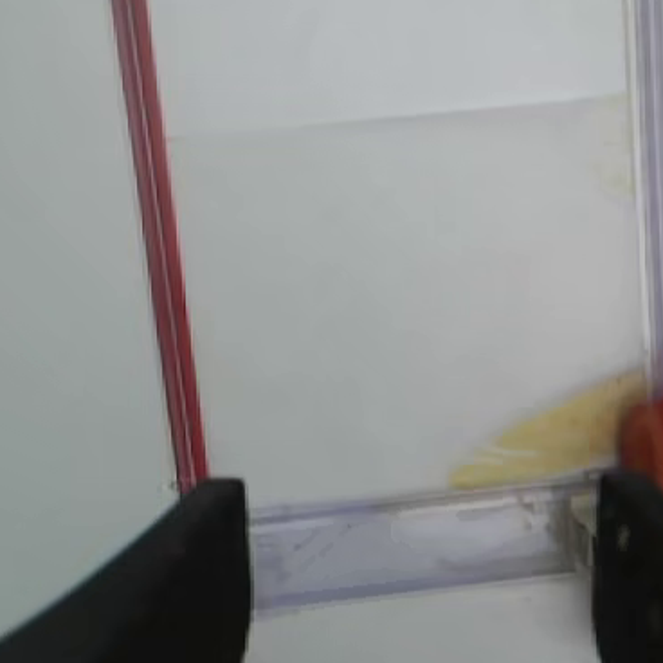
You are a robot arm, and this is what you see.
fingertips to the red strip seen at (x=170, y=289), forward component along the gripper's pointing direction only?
Around 0.175 m to go.

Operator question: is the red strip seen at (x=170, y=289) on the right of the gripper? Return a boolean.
false

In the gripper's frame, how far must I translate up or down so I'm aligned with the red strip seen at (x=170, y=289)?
Shift 0.021 m down.

